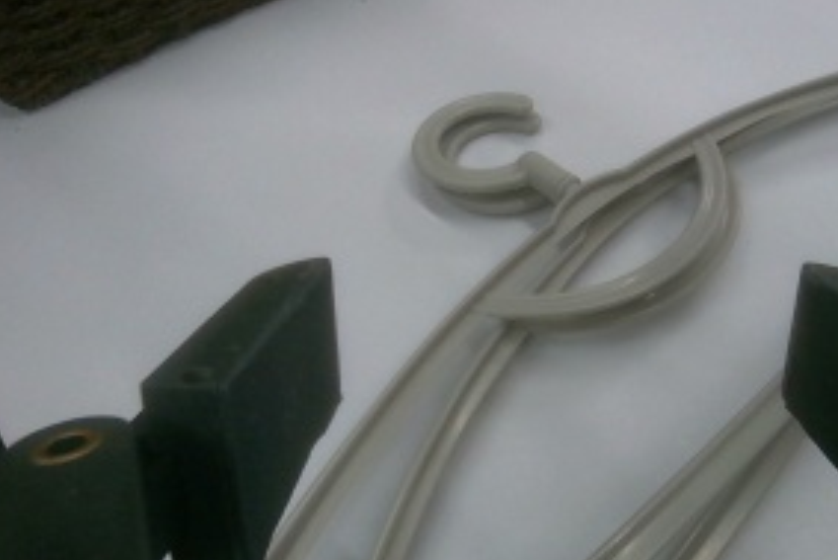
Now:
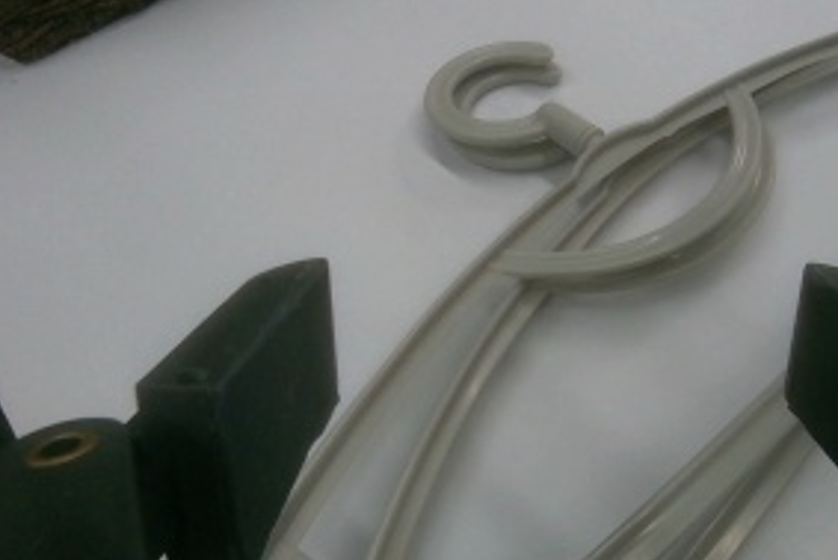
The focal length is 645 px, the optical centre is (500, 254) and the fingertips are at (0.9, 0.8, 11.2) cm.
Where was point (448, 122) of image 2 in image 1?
[434, 170]
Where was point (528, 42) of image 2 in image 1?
[509, 93]
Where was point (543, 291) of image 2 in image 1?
[524, 332]
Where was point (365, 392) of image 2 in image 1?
[358, 429]
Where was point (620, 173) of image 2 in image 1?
[596, 218]
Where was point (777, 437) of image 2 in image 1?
[749, 456]
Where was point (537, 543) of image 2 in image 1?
out of view
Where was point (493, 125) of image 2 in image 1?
[476, 173]
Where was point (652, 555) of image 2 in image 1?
out of view
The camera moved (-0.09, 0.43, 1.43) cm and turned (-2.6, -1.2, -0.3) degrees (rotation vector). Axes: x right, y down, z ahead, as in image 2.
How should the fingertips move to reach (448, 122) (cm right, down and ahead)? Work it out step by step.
In image 1: (434, 170)
Lens distortion: small
Corrected for the turn = (434, 170) rotated by (2.6, 1.2, 0.3) degrees = (448, 140)
Disparity in y = 140 - 122 = 18 px
Pixels from centre = 140 - 254 = -114 px
Depth = (focal length * move down - pixels from centre * move ahead) / disparity = (645 * 0.43 - (-114) * 1.43) / 18 = (277.35 - (-163.02)) / 18 = 440.37 / 18 = 24.5 cm
Right of the camera = (x - centre x) * depth / focal length = (448 - 500) * 24.5 / 645 = -2.0 cm
Down from the camera = (y - centre y) * depth / focal length = (122 - 254) * 24.5 / 645 = -5.0 cm
From the fingertips = (right, down, depth) - fingertips = (-2.0, -5.0, 24.5) - (0.9, 0.8, 11.2) = (-2.9, -5.8, 13.3) cm
Between the fingers? no
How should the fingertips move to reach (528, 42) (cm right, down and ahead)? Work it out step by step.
In image 1: (509, 93)
Lens distortion: small
Corrected for the turn = (509, 93) rotated by (2.6, 1.2, 0.3) degrees = (524, 62)
Disparity in y = 62 - 42 = 20 px
Pixels from centre = 62 - 254 = -192 px
Depth = (focal length * move down - pixels from centre * move ahead) / disparity = (645 * 0.43 - (-192) * 1.43) / 20 = (277.35 - (-274.56)) / 20 = 551.91 / 20 = 27.6 cm
Right of the camera = (x - centre x) * depth / focal length = (528 - 500) * 27.6 / 645 = 1.2 cm
Down from the camera = (y - centre y) * depth / focal length = (42 - 254) * 27.6 / 645 = -9.1 cm
From the fingertips = (right, down, depth) - fingertips = (1.2, -9.1, 27.6) - (0.9, 0.8, 11.2) = (0.3, -9.9, 16.4) cm
Between the fingers? no
